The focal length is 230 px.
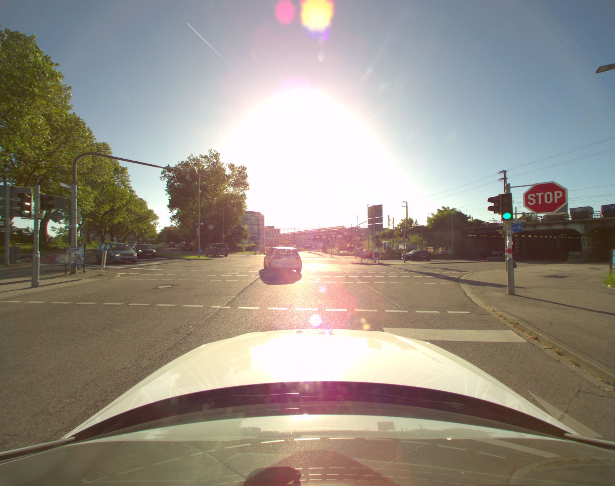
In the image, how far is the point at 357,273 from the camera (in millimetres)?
12970

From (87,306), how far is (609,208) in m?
50.4

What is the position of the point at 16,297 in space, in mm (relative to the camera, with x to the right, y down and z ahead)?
(-8336, 1566, 6492)

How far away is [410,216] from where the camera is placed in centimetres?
7096

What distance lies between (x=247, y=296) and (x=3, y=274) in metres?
13.3

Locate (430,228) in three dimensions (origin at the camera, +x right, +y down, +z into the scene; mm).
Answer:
(24624, -2649, 47955)

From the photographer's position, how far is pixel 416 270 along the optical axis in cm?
1503

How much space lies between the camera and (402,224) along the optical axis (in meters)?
65.2

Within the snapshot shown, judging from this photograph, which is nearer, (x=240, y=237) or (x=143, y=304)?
(x=143, y=304)

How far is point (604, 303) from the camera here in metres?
5.50

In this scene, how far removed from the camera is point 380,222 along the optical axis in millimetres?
23126

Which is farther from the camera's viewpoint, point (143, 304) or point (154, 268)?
point (154, 268)

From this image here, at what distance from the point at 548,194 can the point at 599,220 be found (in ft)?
125

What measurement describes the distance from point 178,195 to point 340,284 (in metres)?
43.5

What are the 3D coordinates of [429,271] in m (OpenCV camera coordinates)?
(7.33, 1.86, 14.38)

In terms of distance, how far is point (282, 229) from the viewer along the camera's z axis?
50.8 m

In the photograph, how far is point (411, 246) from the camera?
133 feet

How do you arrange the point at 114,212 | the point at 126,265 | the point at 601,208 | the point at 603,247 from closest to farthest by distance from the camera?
1. the point at 126,265
2. the point at 601,208
3. the point at 603,247
4. the point at 114,212

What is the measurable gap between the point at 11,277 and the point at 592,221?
54309 millimetres

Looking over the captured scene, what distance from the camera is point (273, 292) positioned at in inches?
294

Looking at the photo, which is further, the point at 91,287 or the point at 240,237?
the point at 240,237

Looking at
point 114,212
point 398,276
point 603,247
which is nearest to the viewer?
point 398,276

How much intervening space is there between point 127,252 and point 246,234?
117 ft
